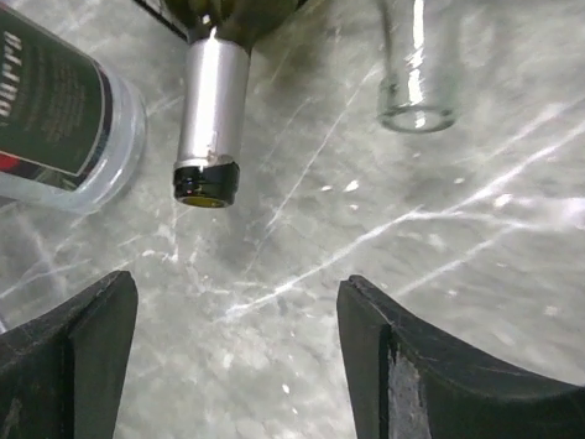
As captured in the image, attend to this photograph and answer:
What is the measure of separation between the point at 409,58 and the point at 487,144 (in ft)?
0.201

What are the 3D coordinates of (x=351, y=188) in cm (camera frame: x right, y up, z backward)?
(2.8, 1.5, -26.4)

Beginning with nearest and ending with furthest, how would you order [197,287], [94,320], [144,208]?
[94,320] → [197,287] → [144,208]

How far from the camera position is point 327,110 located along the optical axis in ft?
0.906

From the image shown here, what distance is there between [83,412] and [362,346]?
5.8 cm

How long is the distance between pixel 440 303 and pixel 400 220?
4.1 cm

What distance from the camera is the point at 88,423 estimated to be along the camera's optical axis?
0.350 feet

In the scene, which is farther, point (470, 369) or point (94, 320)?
point (94, 320)

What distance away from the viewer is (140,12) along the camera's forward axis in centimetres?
33.9

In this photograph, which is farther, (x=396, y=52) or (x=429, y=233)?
(x=429, y=233)

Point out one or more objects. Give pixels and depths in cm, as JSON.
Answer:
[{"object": "dark green wine bottle", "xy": [215, 76], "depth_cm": 23.4}]

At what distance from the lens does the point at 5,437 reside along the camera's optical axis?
0.234 ft

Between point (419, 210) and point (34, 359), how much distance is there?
7.70 inches

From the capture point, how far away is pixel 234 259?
0.281 meters

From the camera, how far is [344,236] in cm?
26.1

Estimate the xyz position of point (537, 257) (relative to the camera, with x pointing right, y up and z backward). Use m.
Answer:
(0.101, -0.016, -0.228)

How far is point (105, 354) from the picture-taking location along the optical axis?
0.389ft

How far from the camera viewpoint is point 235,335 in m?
0.273
